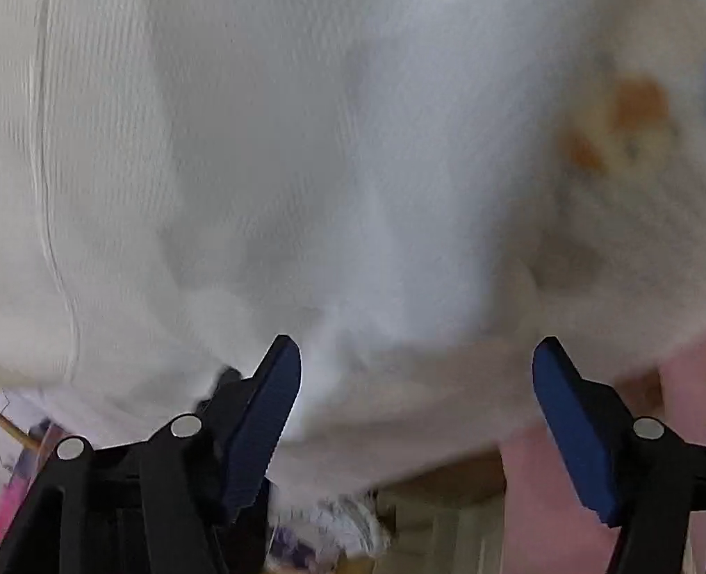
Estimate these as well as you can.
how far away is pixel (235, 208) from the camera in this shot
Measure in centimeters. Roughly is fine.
About 17 centimeters
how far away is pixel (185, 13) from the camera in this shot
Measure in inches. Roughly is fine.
About 4 inches
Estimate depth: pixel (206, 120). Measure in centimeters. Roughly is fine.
About 14 centimeters
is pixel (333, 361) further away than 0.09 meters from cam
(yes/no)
Yes
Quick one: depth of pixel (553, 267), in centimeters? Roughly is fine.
About 15 centimeters
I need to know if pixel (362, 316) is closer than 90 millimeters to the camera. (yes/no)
No
